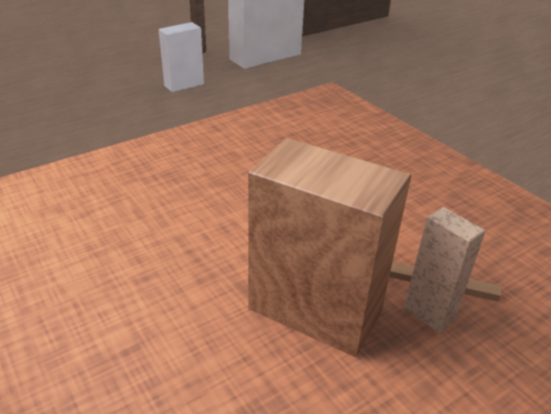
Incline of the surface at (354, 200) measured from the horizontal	2°
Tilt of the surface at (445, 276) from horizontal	90°
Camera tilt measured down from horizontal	37°
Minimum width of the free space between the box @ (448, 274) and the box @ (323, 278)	0.017 m
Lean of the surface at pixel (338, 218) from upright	0°
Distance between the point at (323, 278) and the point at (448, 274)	0.080 m
